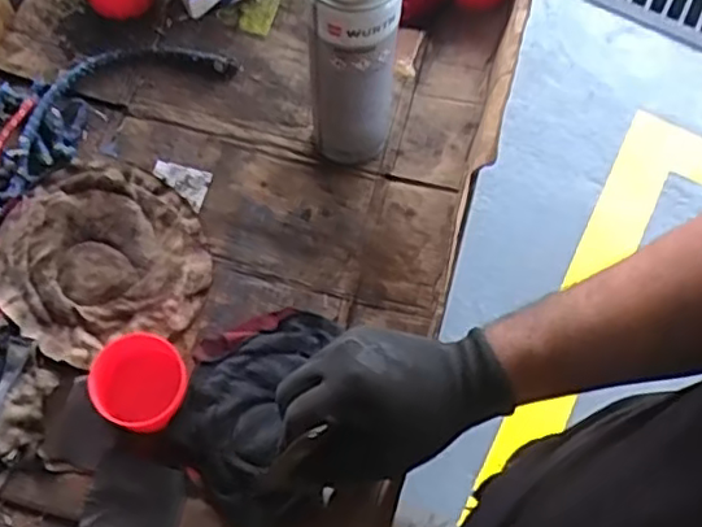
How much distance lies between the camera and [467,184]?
591mm

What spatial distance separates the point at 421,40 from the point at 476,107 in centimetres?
8.7

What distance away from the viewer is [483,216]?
154.7 cm

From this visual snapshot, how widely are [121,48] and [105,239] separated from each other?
0.20m

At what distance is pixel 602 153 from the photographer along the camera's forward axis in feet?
5.37

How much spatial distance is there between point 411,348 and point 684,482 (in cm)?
19.4

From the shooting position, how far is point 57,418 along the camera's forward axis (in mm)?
568

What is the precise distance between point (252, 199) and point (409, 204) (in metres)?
0.14

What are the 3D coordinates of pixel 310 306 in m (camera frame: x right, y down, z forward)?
(-0.033, 0.035, 0.608)

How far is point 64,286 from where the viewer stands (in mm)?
606

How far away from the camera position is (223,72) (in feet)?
2.27

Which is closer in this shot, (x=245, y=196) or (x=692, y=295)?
(x=692, y=295)

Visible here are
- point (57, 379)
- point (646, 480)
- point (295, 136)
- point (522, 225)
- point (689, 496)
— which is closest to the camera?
point (689, 496)

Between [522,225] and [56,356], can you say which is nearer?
[56,356]

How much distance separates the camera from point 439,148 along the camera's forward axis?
66.4 cm

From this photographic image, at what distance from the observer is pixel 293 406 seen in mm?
452

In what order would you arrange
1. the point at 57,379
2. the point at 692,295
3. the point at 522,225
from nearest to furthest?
the point at 692,295
the point at 57,379
the point at 522,225

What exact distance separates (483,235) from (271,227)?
0.98 m

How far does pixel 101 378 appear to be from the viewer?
536 millimetres

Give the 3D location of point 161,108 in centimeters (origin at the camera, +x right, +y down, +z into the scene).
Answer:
(-17.3, -14.2, 67.8)

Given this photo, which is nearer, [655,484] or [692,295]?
[655,484]

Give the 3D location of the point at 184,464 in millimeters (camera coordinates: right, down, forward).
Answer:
(-123, 148, 552)

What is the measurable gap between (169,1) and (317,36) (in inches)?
11.79
